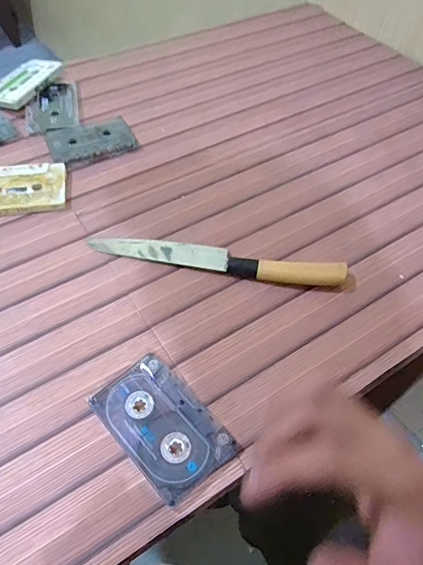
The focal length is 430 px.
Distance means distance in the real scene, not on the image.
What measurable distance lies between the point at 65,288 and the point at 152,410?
14.9 cm

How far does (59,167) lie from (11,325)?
0.197 metres

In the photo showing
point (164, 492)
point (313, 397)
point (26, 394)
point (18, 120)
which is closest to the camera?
point (313, 397)

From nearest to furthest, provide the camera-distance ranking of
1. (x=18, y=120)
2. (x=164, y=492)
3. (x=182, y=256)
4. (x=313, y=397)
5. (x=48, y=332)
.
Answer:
(x=313, y=397) → (x=164, y=492) → (x=48, y=332) → (x=182, y=256) → (x=18, y=120)

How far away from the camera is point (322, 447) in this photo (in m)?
0.220

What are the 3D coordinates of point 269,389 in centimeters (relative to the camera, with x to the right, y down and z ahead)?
(4.6, 8.5, 34.1)

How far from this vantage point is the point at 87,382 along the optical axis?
1.117 feet

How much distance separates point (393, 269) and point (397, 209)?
8.5 cm

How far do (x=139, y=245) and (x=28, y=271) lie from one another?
0.356 ft

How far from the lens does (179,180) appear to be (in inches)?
19.61

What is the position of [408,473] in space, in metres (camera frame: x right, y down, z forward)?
(0.100, 0.097, 0.219)

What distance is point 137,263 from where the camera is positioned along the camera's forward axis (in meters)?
0.411

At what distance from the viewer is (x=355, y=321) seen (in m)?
0.388

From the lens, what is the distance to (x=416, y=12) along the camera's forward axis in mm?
672

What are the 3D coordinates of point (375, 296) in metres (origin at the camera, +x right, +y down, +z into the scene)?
(0.153, 0.013, 0.403)

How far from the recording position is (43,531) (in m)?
0.277

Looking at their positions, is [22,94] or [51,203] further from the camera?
[22,94]

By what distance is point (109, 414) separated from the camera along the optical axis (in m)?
0.316

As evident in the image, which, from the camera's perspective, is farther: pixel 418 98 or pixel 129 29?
pixel 129 29

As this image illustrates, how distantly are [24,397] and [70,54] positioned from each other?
6.779 feet

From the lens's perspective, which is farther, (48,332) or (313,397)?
(48,332)

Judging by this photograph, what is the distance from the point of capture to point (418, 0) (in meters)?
0.659

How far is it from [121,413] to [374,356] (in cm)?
21.0
